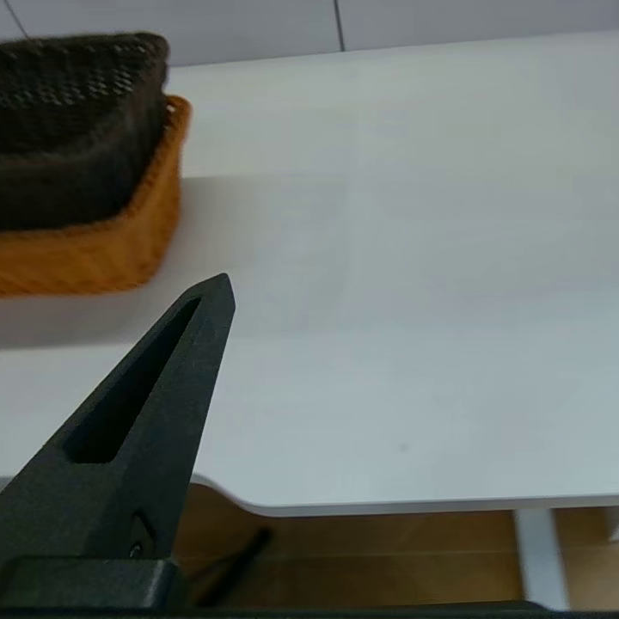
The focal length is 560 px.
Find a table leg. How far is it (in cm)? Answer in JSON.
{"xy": [538, 542], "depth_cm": 88.1}
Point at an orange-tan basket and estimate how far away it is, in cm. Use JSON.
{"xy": [87, 259], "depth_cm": 40.8}
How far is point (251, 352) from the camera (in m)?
0.398
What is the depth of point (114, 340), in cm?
41.9
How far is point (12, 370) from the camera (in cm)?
40.9
